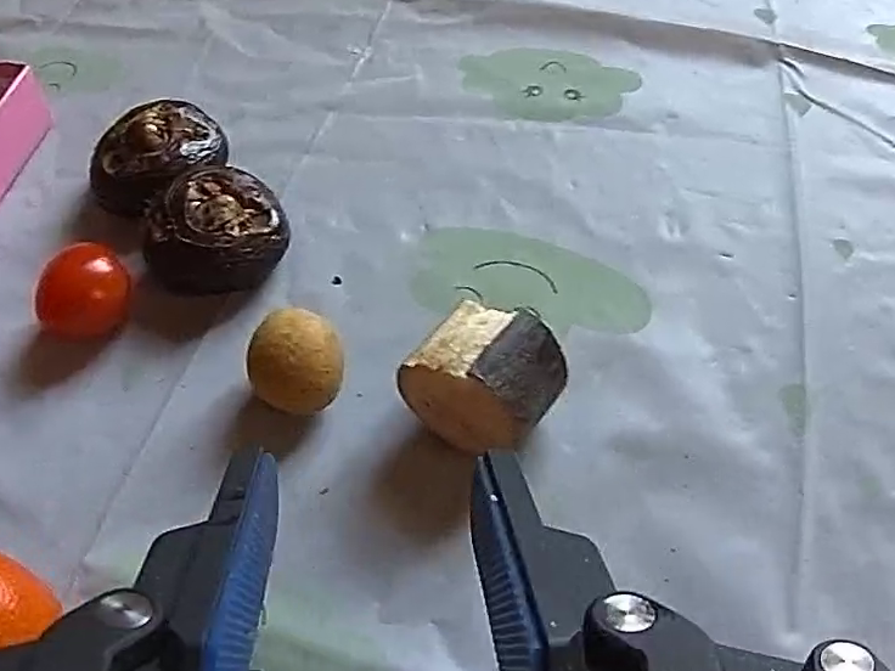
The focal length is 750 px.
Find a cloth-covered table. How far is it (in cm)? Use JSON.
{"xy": [742, 176], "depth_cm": 22.7}
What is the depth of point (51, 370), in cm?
21.0
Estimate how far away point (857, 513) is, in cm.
15.0
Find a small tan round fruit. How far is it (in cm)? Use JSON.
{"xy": [294, 360], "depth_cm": 18.3}
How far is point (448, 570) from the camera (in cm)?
15.9
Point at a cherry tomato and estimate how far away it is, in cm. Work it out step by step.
Pixel: (84, 288)
Endpoints: (78, 343), (91, 241)
Size in the image = sqrt((91 - 78)^2 + (343 - 241)^2) = 103 px
True size: about 3.0 cm
Distance = focal length * true size / size in the image = 750 * 3.0 / 103 = 21.8 cm
